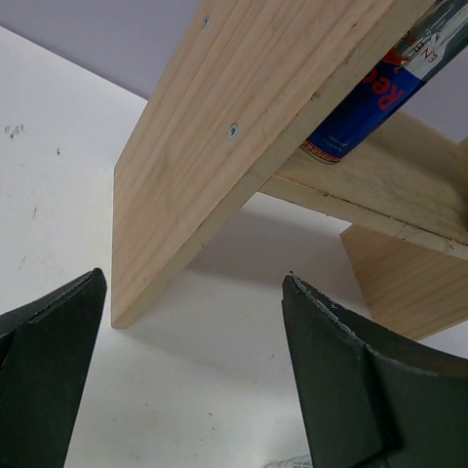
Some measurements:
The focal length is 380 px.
Would lining up on the can at (452, 23) mean heading right?
Answer:
yep
How much does the wrist need to advance for the fingertips to be even with the can at (452, 23)? Give it in inches.
Answer:
4 inches
